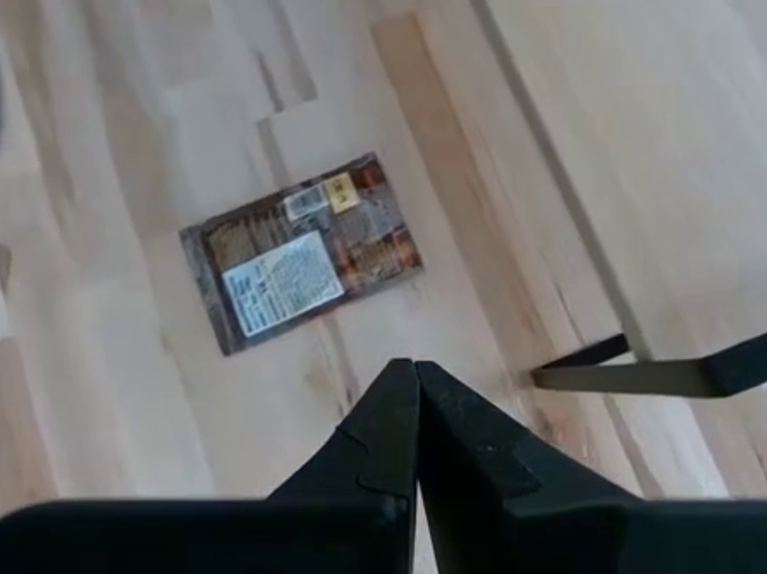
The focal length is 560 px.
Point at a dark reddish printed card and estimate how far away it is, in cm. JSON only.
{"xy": [312, 248], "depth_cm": 31.9}
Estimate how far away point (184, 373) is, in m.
0.324
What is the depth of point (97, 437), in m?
0.321
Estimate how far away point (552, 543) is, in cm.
4.6
